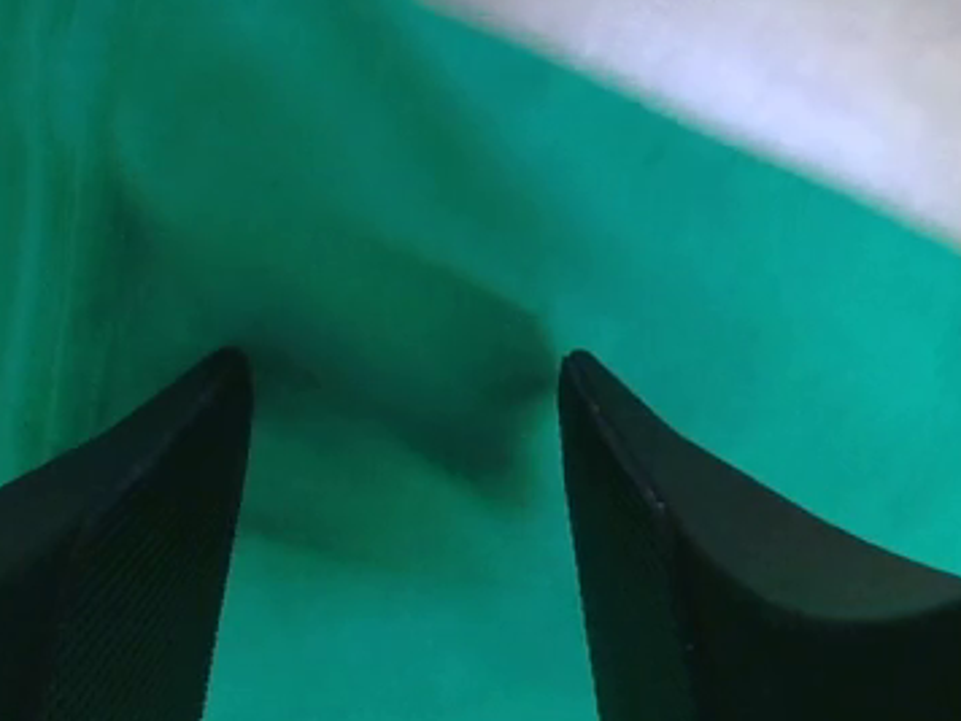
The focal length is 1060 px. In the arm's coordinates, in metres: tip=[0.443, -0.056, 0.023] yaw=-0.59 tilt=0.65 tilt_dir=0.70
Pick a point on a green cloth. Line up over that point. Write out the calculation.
Green cloth: pixel (198, 136)
Going straight down, the gripper lands at: (396, 352)
Error right in the image ≈ -0.025 m
Error up in the image ≈ 0.032 m
Image right, in the arm's axes = (cos(yaw), sin(yaw)) = (cos(-0.59), sin(-0.59)) = (0.831, -0.556)
Image up, in the arm's axes = (-sin(yaw), cos(yaw)) = (0.556, 0.831)
Move = error right · image right + error up · image up = -0.025 · (0.831, -0.556) + 0.032 · (0.556, 0.831) = (-0.003, 0.040) m
Goal = tip + move = (0.443, -0.056) + (-0.003, 0.040) = (0.440, -0.016) m
Length of the move = √((-0.003)² + 0.040²) = 0.040 m
Lined up before moving (within 0.02 m)? 0.040 ≥ 0.02, so no
